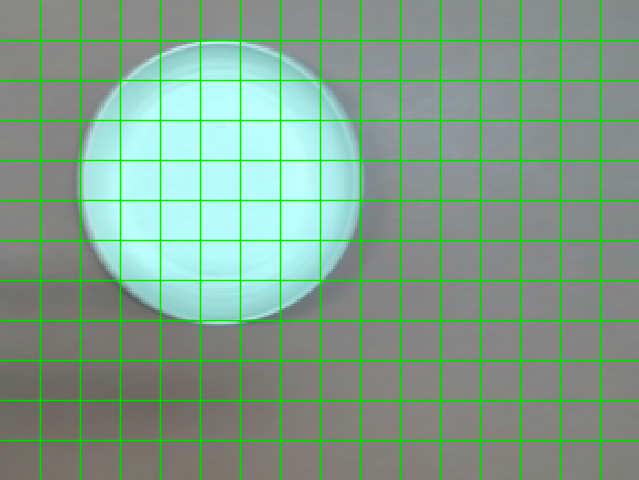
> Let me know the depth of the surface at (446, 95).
0.594 m
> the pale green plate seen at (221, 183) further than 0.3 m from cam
yes
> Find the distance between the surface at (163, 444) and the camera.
0.594 m
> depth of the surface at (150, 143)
0.572 m
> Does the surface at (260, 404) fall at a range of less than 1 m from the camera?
yes
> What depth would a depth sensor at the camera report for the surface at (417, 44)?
0.589 m
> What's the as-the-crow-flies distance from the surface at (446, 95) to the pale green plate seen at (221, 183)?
0.193 m
